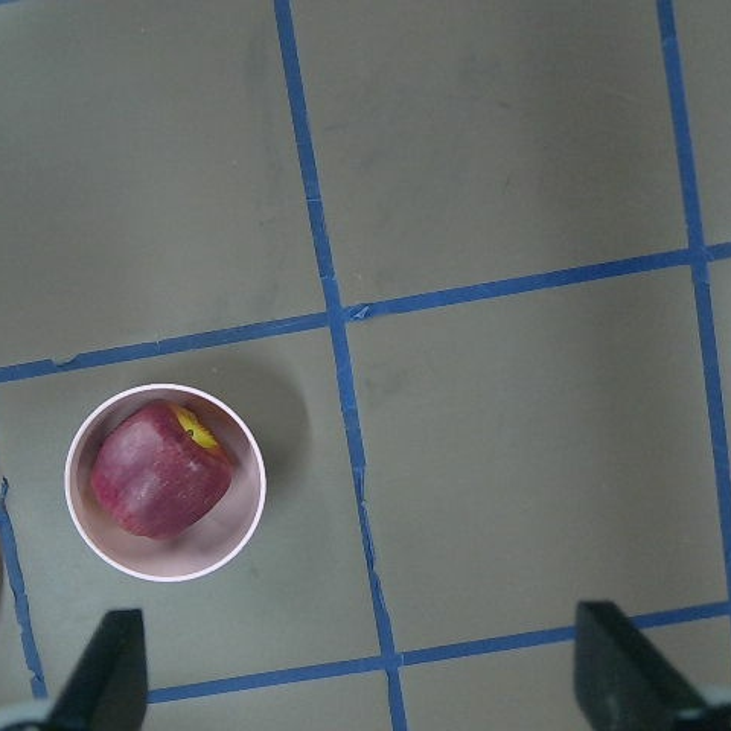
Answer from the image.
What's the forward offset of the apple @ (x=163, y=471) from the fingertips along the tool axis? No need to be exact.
25cm
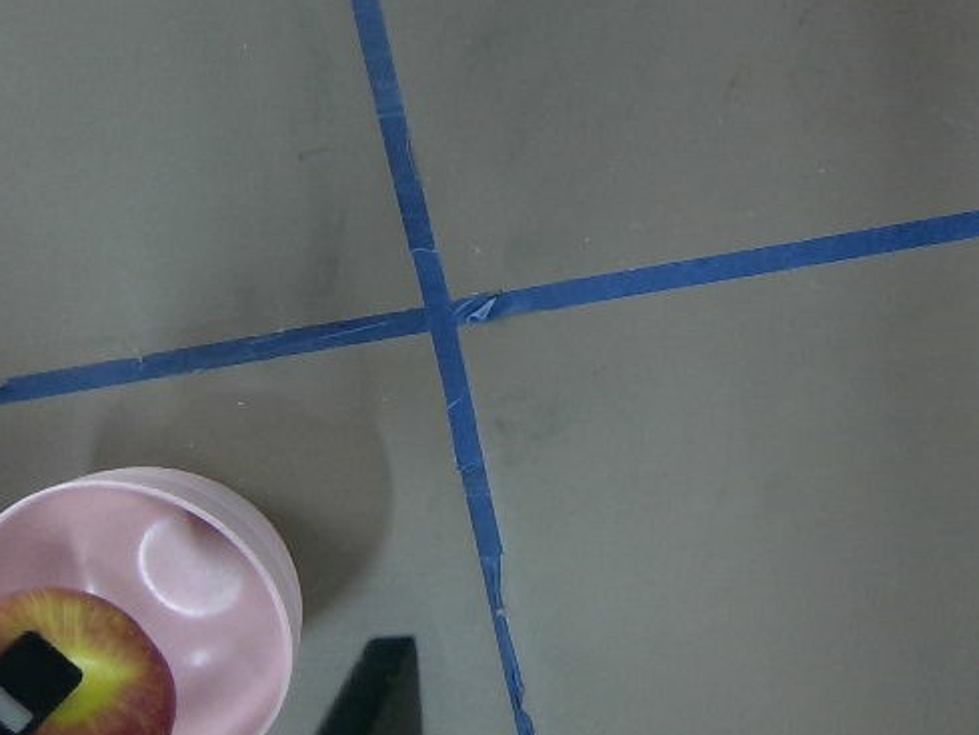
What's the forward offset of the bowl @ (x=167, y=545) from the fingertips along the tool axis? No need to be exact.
21cm
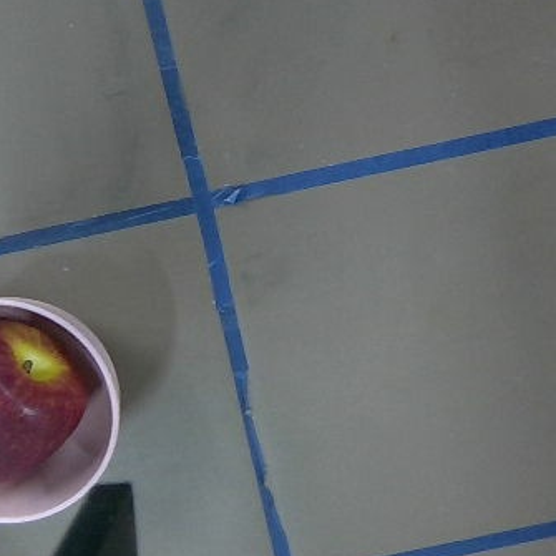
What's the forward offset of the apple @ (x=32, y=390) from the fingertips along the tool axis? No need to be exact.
22cm
